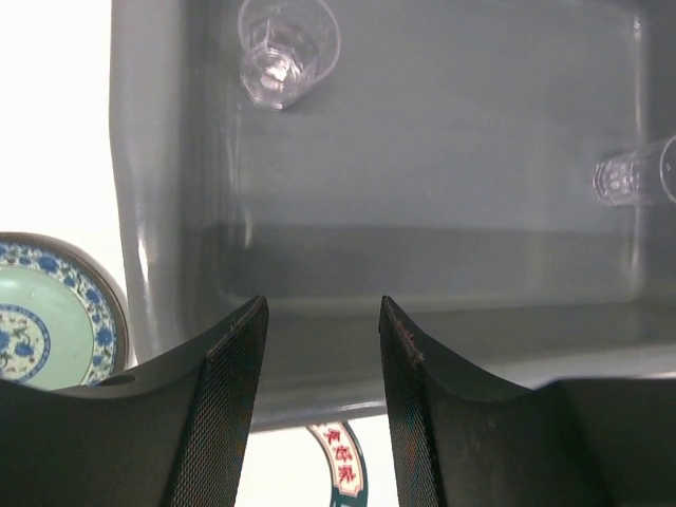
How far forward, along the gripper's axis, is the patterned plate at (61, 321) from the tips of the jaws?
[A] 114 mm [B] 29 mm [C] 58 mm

C

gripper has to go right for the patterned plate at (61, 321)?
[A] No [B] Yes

A

